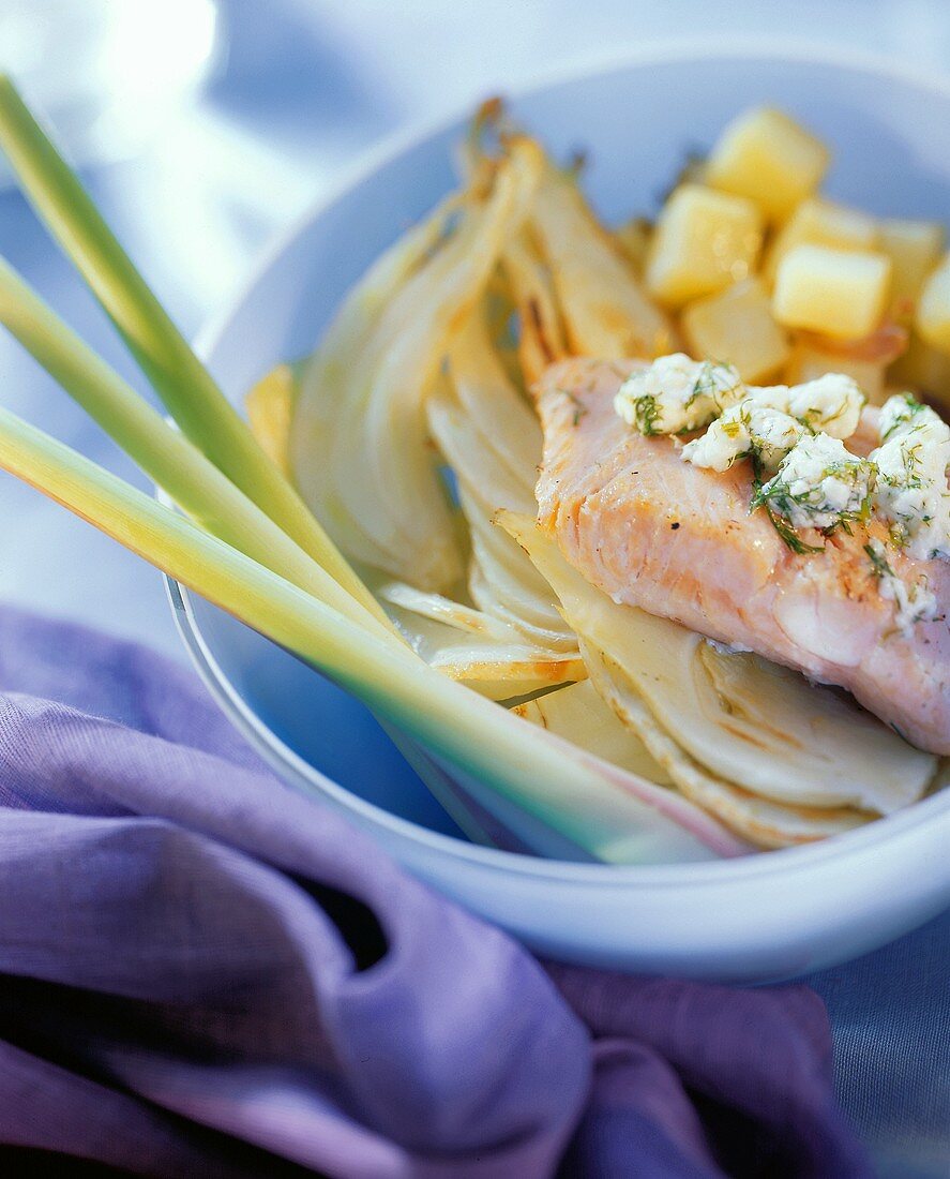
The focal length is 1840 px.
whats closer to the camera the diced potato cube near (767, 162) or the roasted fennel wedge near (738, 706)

the roasted fennel wedge

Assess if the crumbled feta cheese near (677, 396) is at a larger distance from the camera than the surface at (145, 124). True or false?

false

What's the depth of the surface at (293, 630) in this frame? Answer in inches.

12.5 inches

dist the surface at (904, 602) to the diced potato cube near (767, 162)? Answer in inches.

6.2 inches

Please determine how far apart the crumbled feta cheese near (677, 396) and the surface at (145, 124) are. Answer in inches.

10.7 inches

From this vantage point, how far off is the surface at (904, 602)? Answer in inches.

12.3 inches

